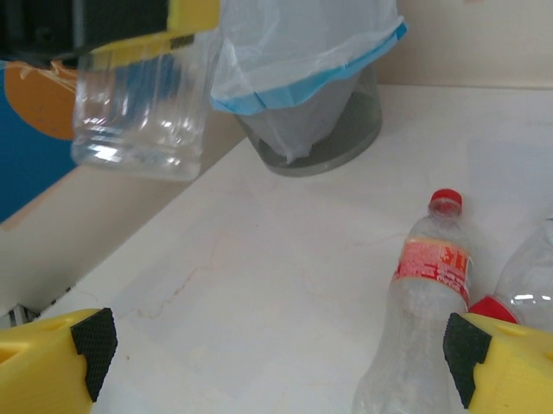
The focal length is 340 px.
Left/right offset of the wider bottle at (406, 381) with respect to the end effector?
8.9 cm to the right
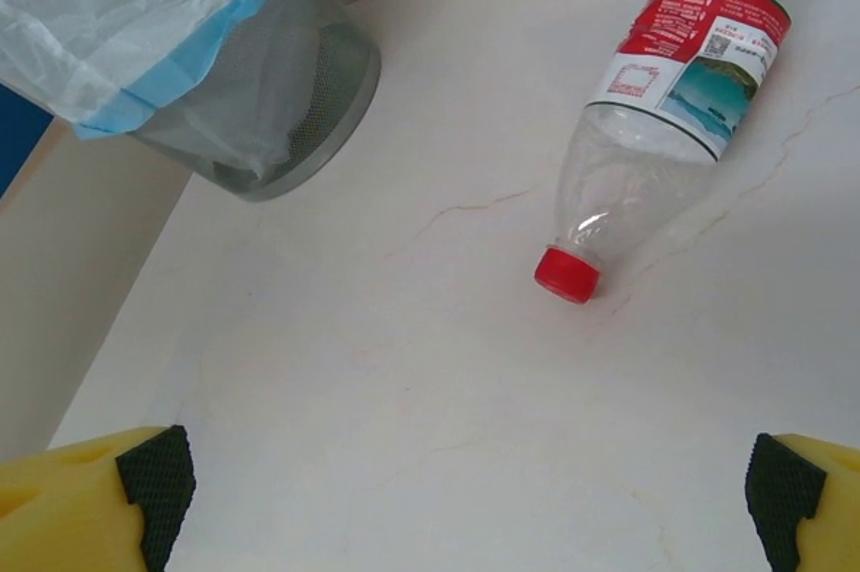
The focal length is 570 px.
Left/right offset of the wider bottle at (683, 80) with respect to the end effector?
11.0 cm to the right
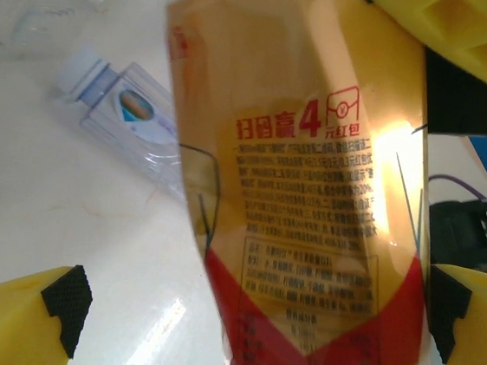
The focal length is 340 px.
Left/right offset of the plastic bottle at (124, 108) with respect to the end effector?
9.8 cm to the left
